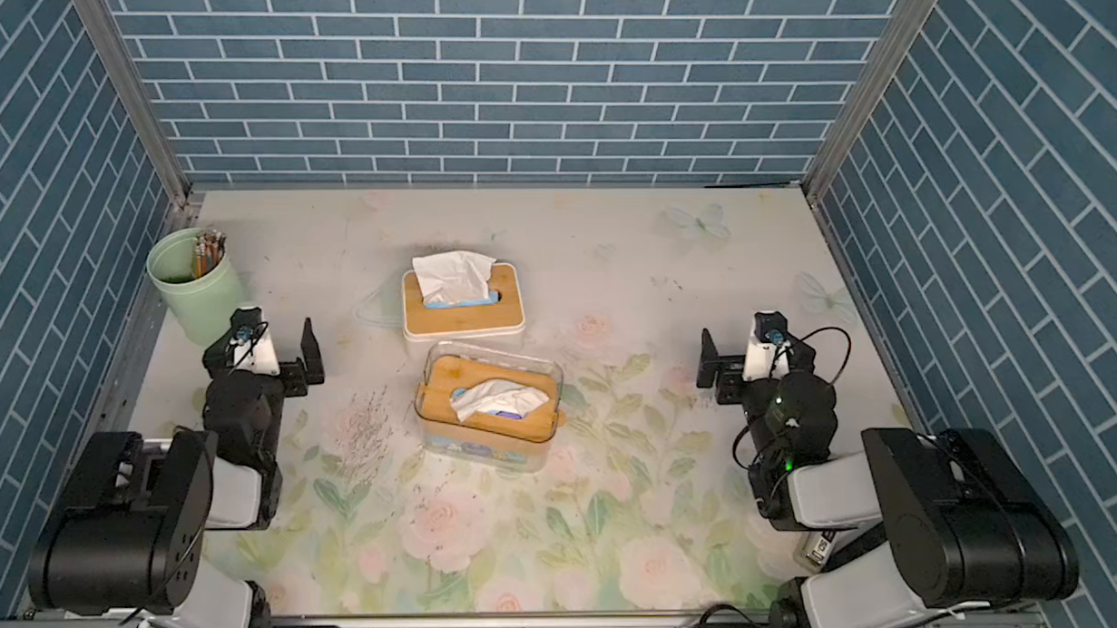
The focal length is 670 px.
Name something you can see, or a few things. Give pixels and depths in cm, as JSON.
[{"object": "pens in cup", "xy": [207, 249], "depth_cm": 90.6}]
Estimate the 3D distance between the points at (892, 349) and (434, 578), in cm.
79.7
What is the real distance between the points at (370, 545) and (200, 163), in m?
0.758
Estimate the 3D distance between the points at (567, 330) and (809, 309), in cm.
39.8
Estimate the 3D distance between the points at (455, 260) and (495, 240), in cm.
21.0
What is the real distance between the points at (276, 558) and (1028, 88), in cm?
107.2
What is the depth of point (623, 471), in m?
0.896
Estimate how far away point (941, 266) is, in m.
0.951
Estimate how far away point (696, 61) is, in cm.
106.8
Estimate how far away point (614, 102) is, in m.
1.125
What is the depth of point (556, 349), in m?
1.020
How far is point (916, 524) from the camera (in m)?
0.473
